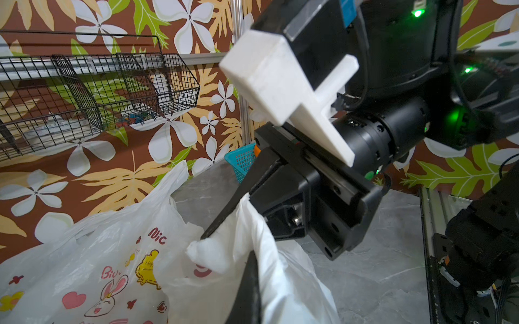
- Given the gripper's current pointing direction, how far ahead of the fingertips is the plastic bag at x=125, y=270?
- About 17.0 cm, forward only.
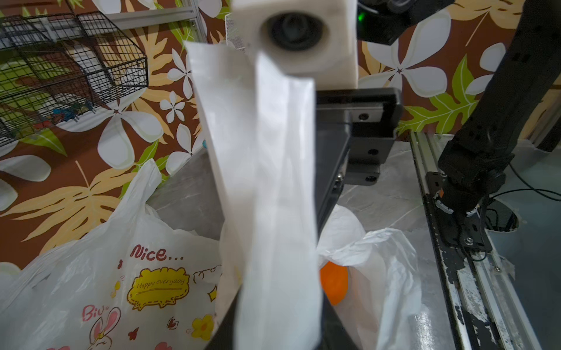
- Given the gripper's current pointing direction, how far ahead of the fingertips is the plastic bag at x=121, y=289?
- About 16.1 cm, forward only.
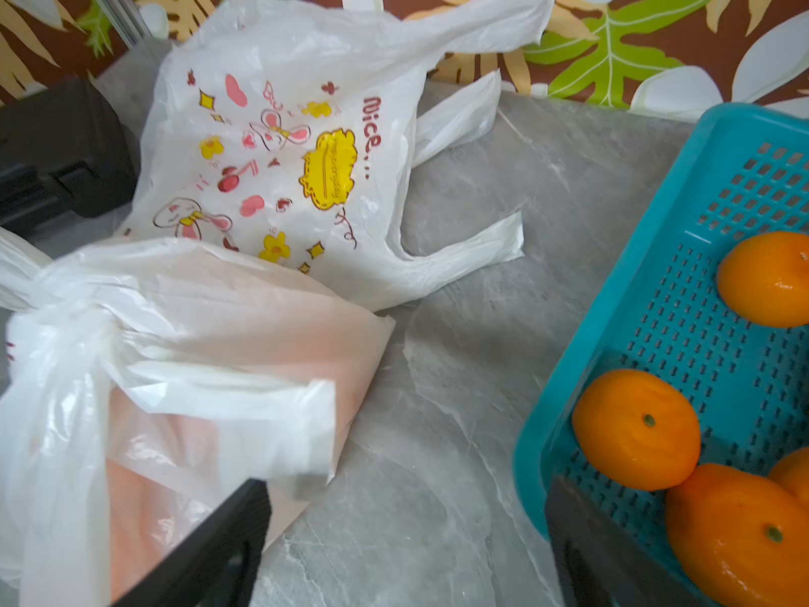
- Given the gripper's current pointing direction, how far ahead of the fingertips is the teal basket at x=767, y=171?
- About 23.8 cm, forward only.
